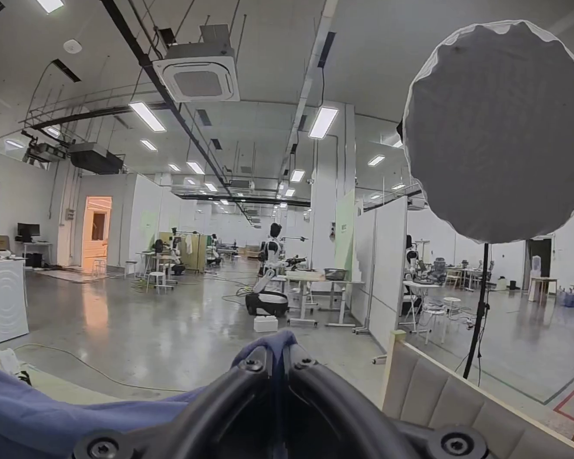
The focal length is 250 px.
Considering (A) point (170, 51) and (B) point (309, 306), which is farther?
(B) point (309, 306)

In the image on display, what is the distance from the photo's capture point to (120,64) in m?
4.069

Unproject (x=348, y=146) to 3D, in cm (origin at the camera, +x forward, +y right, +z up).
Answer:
(623.0, 165.4, 223.1)

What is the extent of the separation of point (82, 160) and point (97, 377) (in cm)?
644.5

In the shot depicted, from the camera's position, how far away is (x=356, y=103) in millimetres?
6041

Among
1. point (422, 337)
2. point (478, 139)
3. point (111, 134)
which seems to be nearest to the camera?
point (478, 139)

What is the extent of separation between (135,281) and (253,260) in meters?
3.496

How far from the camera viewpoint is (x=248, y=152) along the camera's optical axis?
26.586 feet

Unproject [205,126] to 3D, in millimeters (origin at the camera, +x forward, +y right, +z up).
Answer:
(7281, -2626, 3358)

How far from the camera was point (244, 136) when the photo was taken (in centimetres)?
775.6

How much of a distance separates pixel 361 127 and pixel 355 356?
6.361 m

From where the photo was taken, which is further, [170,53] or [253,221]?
[253,221]

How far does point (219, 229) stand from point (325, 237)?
10.836ft

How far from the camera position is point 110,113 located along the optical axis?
12.816ft

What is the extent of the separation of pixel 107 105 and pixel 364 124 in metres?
7.633

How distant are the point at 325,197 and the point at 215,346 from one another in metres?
4.556

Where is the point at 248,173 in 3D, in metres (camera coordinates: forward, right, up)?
(8.111, -1.276, 1.882)

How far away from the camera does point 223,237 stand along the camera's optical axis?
727.1 centimetres

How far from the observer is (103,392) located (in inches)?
48.74

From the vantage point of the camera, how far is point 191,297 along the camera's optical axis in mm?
4709

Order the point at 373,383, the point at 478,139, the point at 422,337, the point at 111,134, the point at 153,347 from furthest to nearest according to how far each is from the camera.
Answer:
the point at 111,134 → the point at 422,337 → the point at 153,347 → the point at 373,383 → the point at 478,139

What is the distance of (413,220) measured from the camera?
9.125 m

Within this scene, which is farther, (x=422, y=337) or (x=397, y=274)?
(x=422, y=337)
